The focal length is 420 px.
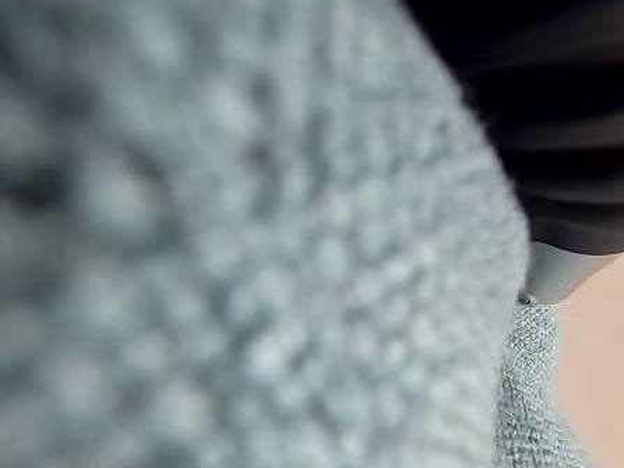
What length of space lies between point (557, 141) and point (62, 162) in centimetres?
6.5

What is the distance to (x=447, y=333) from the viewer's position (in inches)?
2.52

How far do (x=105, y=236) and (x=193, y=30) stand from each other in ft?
0.078

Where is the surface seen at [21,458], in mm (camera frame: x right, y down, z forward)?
(-28, 22, 44)

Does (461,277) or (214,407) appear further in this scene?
(461,277)

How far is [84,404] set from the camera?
0.045 meters

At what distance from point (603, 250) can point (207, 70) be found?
82 mm

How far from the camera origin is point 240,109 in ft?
0.167

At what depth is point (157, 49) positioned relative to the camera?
4.9 centimetres

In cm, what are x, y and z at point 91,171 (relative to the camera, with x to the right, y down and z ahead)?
(-2.2, -0.6, 4.8)

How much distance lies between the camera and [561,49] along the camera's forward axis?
5.7cm

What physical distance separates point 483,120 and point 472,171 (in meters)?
0.010

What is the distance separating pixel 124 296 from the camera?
4.7cm

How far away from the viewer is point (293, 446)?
0.050m

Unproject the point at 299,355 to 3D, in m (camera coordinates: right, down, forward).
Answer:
(-0.002, 0.015, 0.053)

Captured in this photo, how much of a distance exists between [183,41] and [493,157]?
53 millimetres

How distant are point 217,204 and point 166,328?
15 millimetres

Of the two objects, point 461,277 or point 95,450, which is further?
point 461,277

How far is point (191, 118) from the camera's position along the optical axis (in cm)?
4.9

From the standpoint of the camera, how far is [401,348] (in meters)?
0.059

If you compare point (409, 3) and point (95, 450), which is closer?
point (95, 450)
